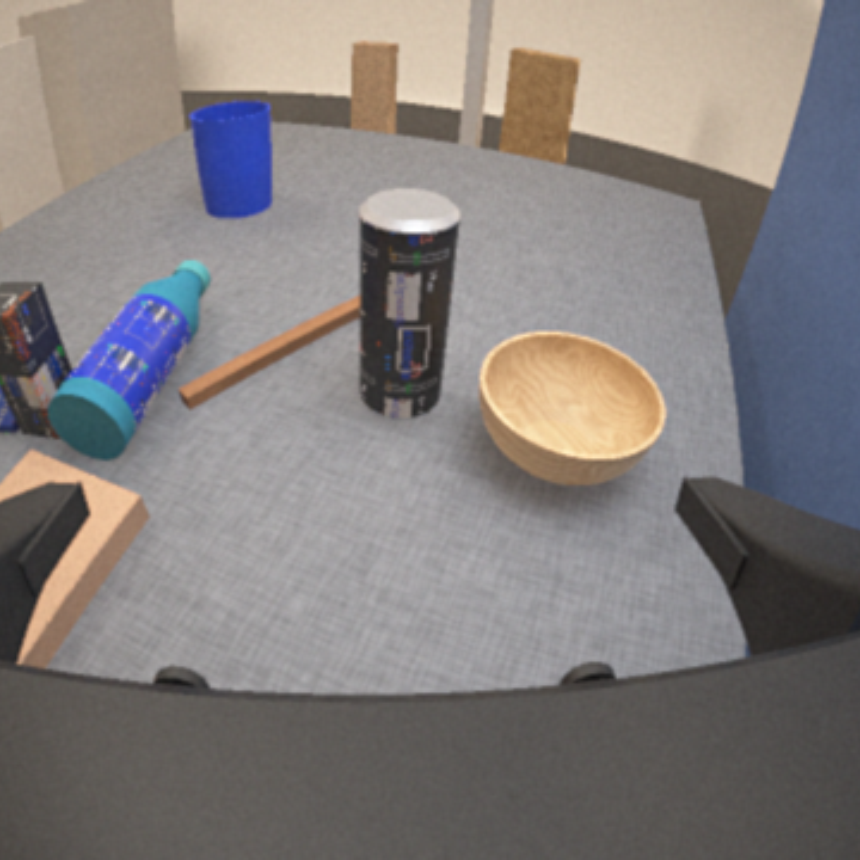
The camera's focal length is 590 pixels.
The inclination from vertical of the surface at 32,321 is 0 deg.
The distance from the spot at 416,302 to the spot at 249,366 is 14cm.
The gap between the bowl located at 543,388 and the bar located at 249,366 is 14cm.
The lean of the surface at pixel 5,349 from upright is 0 deg.
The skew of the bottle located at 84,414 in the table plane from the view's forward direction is 1 deg.
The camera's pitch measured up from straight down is 46 deg.
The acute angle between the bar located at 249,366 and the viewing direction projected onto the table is 38 deg.
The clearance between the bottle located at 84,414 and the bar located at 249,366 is 1cm.
